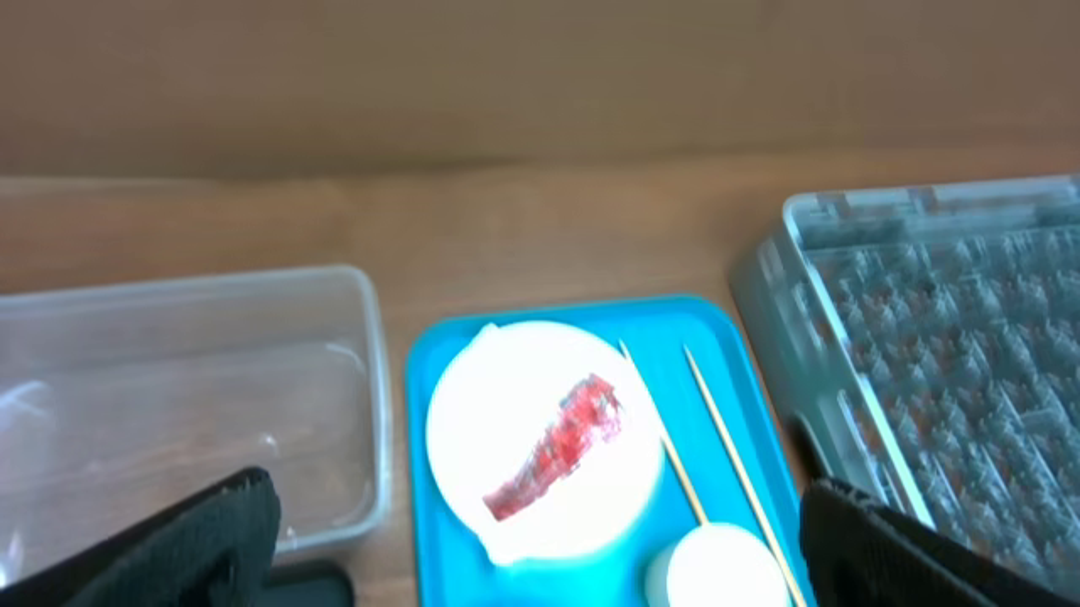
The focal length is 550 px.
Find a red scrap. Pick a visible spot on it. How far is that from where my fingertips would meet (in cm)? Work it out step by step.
Where the fingertips would meet: pixel (536, 499), depth: about 9.5 cm
Red scrap: pixel (586, 424), depth: about 42.8 cm
Ahead = object depth - fingertip depth = 42.8 - 9.5 = 33.3 cm
Right of the fingertips: about 3.6 cm
Down from the fingertips: about 5.9 cm
Distance = sqrt(ahead^2 + right^2 + down^2) = sqrt(33.3^2 + 3.6^2 + 5.9^2) = 34.0 cm
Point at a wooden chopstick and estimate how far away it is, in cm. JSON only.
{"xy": [702, 386], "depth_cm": 49.5}
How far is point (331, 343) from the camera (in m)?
0.468
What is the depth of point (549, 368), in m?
0.480
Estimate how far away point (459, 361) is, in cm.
46.0
